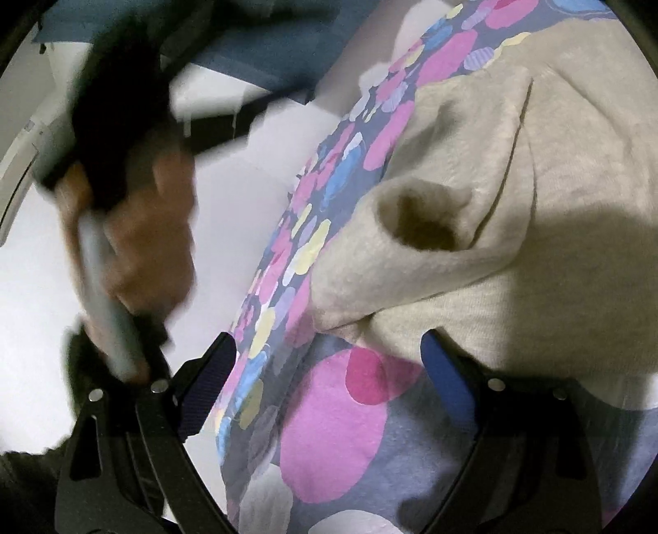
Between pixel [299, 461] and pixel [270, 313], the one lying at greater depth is pixel [270, 313].
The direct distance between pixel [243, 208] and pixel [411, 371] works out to 121 cm.
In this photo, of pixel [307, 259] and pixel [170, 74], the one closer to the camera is pixel [170, 74].
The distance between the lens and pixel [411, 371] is 12 cm.
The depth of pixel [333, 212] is 41 cm.
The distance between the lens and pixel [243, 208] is 118 cm.
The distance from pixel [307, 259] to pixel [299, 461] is 31 cm.
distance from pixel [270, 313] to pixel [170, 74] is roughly 42 cm
